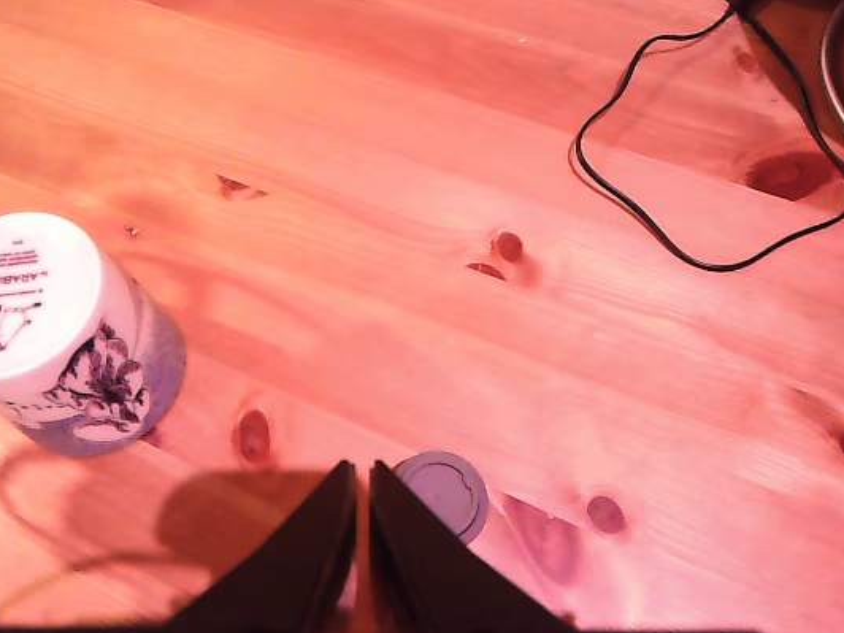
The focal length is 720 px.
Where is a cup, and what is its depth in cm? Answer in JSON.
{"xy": [30, 321], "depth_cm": 26.6}
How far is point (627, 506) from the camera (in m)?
0.294
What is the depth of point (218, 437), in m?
0.323
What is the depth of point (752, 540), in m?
0.284
